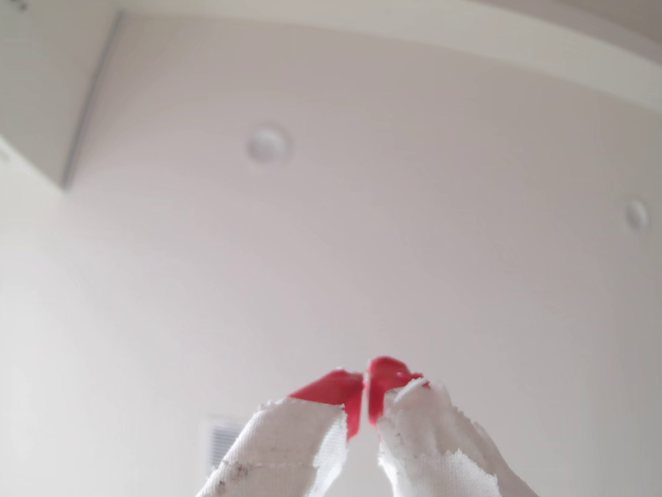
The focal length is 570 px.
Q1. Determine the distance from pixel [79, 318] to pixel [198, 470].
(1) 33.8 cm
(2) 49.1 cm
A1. 1

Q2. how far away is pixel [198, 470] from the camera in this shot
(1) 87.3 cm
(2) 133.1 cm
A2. 1

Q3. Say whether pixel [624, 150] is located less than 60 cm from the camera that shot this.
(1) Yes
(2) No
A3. 2

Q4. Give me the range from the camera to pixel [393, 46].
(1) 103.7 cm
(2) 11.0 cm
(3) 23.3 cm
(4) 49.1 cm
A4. 1

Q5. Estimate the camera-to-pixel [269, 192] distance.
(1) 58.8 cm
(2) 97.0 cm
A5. 2

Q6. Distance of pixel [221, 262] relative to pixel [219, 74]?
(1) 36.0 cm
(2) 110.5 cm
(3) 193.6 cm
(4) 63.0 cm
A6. 1

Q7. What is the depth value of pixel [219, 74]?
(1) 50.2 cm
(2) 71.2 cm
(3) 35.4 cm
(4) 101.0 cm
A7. 4

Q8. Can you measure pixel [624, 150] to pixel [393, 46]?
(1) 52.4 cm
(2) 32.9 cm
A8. 1

